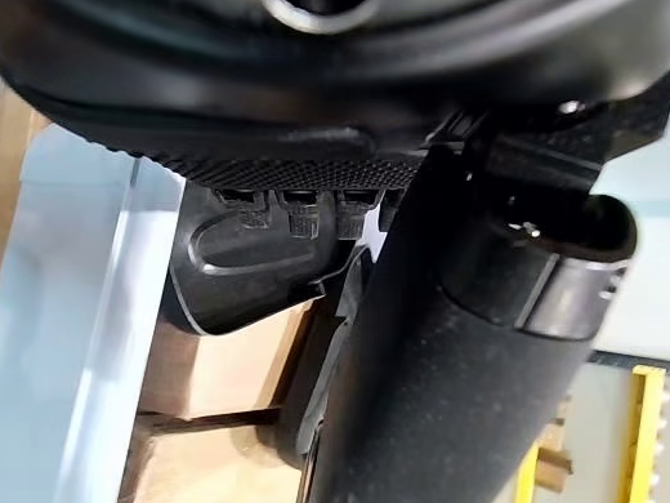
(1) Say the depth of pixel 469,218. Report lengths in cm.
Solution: 5.3 centimeters
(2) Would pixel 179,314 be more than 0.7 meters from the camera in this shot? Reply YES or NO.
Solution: NO
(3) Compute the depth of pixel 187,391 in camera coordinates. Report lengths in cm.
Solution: 34.4 centimeters
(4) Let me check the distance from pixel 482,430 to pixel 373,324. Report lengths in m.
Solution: 0.023 meters
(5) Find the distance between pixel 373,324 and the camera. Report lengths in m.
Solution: 0.064 meters
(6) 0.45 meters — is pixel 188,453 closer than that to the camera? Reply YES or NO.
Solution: YES
